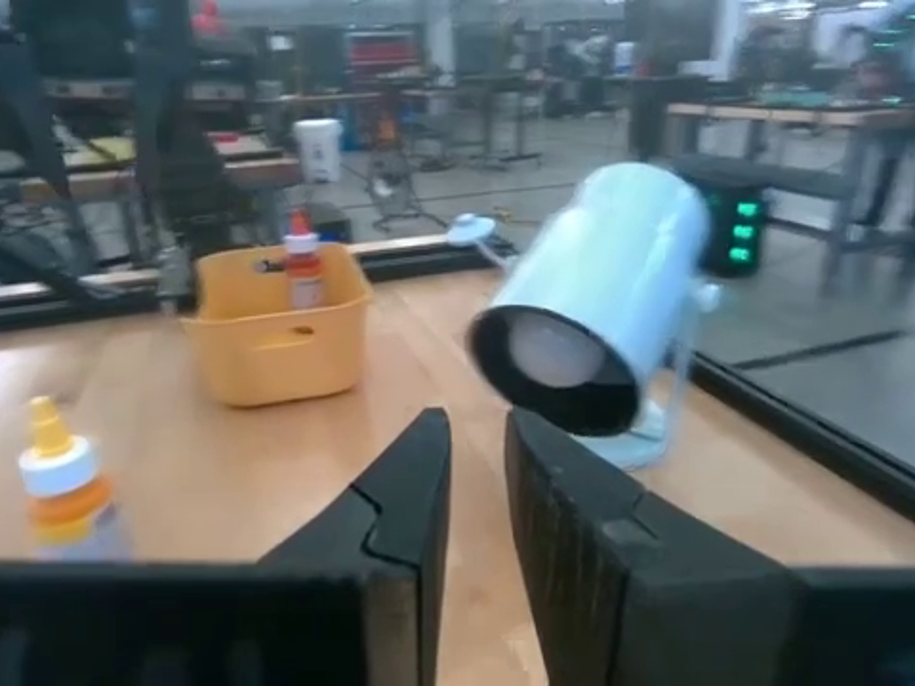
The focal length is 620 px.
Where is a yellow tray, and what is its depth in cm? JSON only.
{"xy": [279, 334], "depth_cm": 44.8}
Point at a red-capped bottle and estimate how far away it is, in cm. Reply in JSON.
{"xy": [304, 262], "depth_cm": 56.7}
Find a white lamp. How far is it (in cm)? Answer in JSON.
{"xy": [603, 313], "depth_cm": 32.4}
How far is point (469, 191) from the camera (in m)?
3.97
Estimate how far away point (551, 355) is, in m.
0.35
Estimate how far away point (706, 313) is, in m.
0.35
